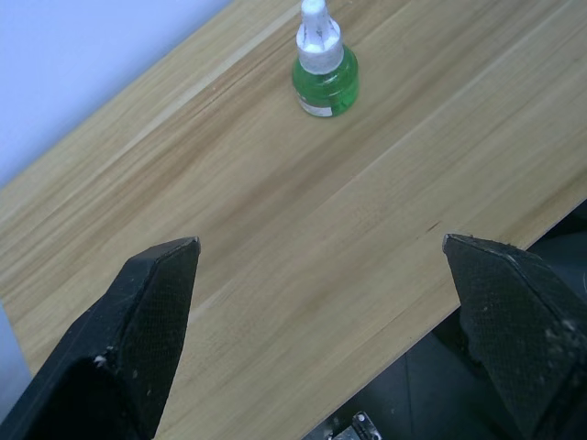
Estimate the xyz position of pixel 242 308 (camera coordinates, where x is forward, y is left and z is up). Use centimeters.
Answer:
(24.1, 3.3, -6.0)

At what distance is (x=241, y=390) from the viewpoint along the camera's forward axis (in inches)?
8.94

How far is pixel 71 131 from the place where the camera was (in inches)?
12.24

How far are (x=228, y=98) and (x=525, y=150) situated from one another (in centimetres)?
21.5

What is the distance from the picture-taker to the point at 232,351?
0.770ft

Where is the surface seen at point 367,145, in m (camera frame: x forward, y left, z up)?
(0.250, -0.052, 0.050)

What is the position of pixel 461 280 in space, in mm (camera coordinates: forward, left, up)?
(93, -44, -16)

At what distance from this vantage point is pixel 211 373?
234mm

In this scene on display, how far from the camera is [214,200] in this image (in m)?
0.268

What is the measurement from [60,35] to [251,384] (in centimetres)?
27.0

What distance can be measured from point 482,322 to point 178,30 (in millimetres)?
314

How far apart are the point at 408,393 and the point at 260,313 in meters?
0.752

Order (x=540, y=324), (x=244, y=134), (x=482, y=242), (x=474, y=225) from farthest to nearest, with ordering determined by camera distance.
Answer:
(x=244, y=134) > (x=474, y=225) > (x=482, y=242) > (x=540, y=324)

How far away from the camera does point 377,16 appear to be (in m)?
0.279

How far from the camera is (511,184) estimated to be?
0.220 meters

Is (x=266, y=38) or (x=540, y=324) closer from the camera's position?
(x=540, y=324)

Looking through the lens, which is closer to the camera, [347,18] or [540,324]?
[540,324]

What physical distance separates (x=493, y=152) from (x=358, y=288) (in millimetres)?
122

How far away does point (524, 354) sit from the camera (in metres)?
0.067

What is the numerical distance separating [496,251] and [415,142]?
0.574ft

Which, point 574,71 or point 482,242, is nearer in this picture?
point 482,242

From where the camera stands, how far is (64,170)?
0.310 metres

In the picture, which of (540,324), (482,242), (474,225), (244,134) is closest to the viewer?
(540,324)
